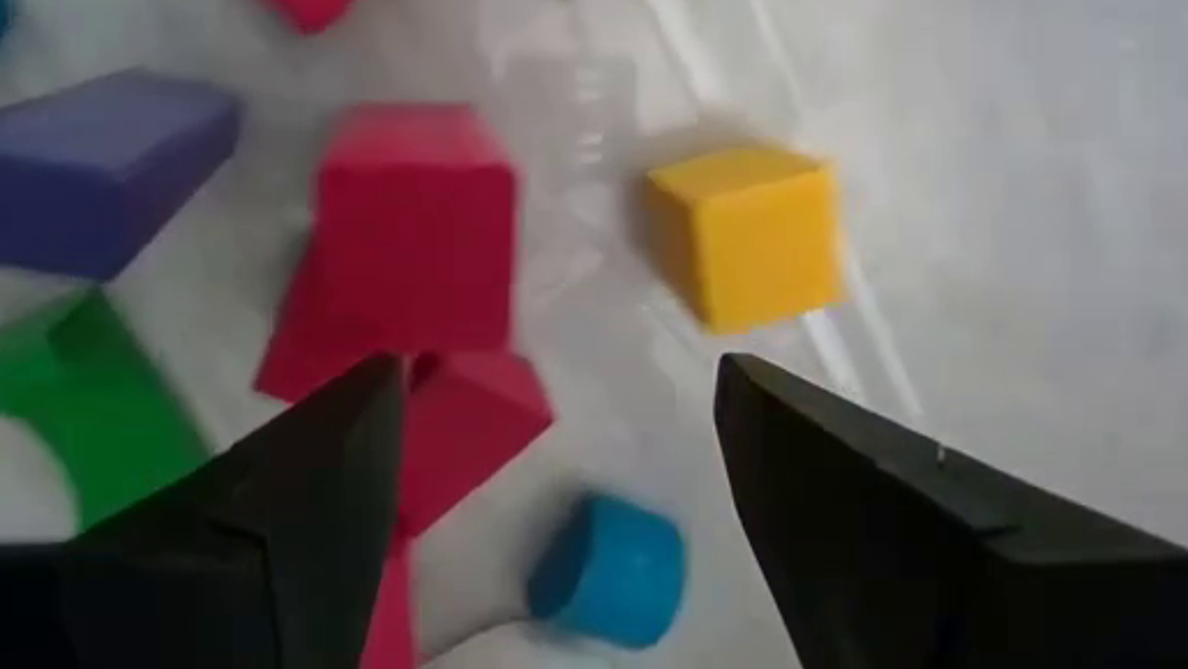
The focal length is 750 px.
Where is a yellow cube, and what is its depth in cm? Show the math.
Pixel: (746, 236)
Edge pixels: (654, 260), (839, 211)
Size in the image = sqrt((839 - 654)^2 + (260 - 211)^2) = 191 px
Actual size ≈ 4.2 cm
Distance from the camera = focal length * actual size / size in the image = 750 * 4.2 / 191 = 16.5 cm
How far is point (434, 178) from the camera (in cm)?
10.8
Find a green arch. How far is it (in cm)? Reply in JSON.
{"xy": [77, 407], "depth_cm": 16.5}
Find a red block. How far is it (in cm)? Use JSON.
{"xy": [418, 227], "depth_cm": 11.0}
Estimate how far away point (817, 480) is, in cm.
8.1
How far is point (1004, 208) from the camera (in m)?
0.190
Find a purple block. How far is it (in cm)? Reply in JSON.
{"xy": [65, 164], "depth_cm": 8.8}
